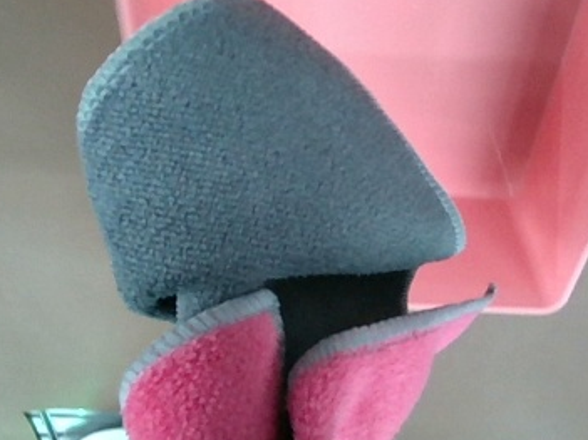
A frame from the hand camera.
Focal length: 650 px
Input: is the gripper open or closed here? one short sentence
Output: I can't tell, because the fabric hides most of the gripper.
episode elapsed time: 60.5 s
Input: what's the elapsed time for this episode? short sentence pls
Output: The elapsed time is 60.5 s.
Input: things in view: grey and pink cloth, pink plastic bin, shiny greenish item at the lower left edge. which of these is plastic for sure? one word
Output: Bin
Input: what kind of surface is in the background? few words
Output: plain grey-brown surface
Input: Based on this photo, what's the distance between the cloth at x=257, y=278 and the point at x=24, y=315? A rough figure will do. Use a full sentence.
Output: The vector from the cloth at x=257, y=278 to the point at x=24, y=315 has a length of 0.45m.
